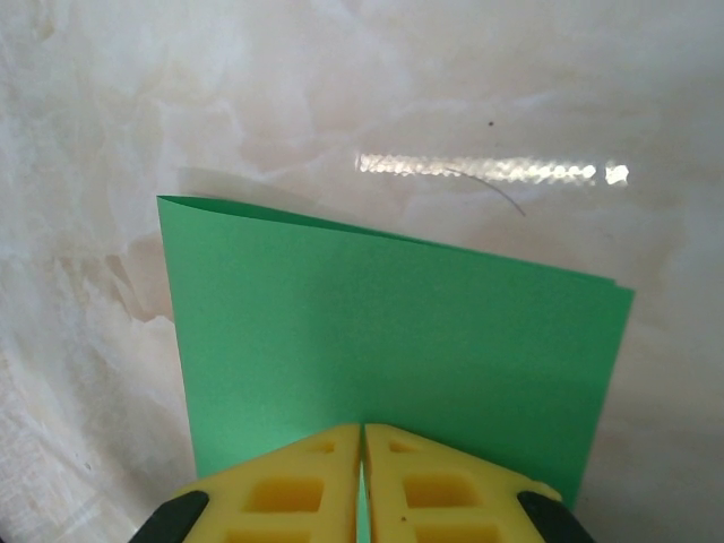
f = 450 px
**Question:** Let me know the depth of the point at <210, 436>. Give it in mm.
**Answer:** Approximately 124 millimetres.

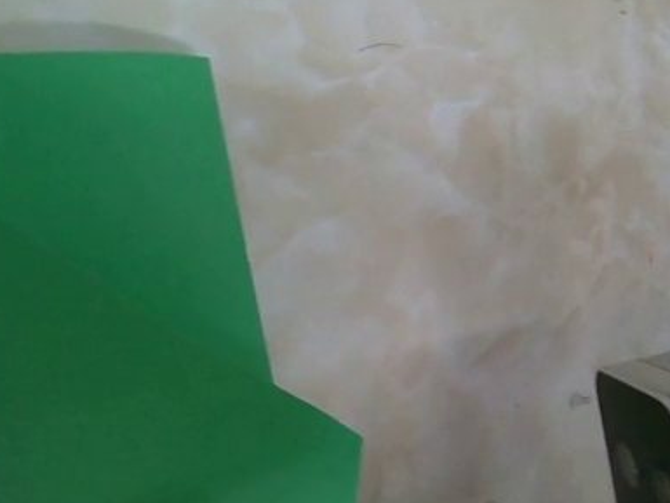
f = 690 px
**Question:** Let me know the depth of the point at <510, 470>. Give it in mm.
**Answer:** Approximately 190 millimetres.

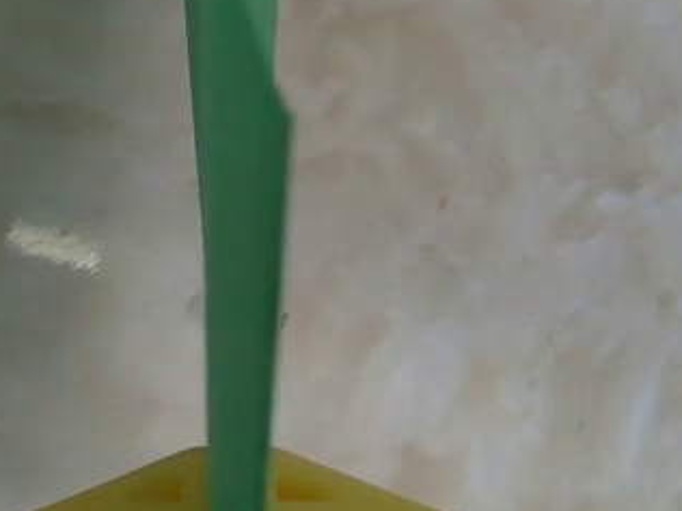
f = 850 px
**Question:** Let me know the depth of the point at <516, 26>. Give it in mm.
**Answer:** Approximately 235 millimetres.

